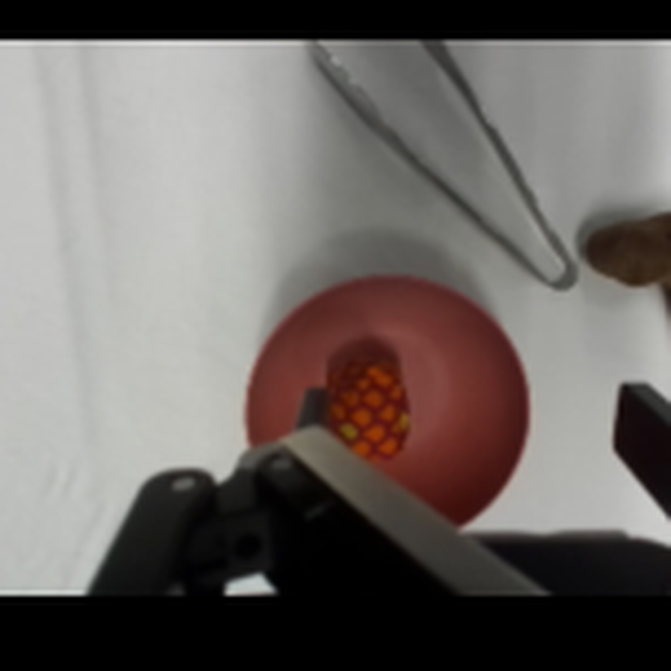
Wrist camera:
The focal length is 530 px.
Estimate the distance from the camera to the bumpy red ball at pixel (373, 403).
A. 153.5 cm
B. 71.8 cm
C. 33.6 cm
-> C
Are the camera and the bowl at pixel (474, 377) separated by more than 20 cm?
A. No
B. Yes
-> B
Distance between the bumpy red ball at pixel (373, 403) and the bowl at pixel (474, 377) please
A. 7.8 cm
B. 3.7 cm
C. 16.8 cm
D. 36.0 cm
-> A
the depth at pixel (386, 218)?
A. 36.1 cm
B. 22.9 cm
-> A
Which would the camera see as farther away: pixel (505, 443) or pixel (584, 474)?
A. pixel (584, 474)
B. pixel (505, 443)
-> A
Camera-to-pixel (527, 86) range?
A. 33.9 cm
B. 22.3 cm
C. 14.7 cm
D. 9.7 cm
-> A
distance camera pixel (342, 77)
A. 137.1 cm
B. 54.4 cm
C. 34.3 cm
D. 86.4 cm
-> C
